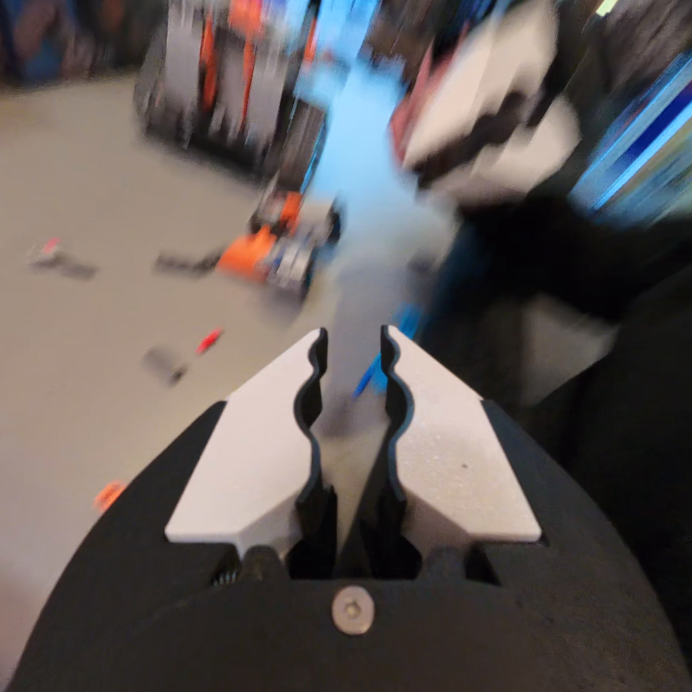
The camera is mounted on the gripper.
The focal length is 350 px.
From where this photo was taken, how far away is the surface at column 448, row 507, in cm? Leave out the unit. 6.4
What depth does the camera see the surface at column 354, row 359 at, in cm? Leave out the unit. 26.0
If I'm looking through this camera, how far away is the tracked model located at column 227, row 84, in cm? Leave out the unit. 31.1
Depth reading at the red pin located at column 209, row 340, in cm? Leave out the unit. 22.6
Which of the surface at column 552, row 186 and the surface at column 418, row 530 is the camera farther from? surface at column 552, row 186
how far away is the surface at column 418, row 530 from the tracked model located at column 227, row 84
Answer in cm. Leave out the unit. 36.8
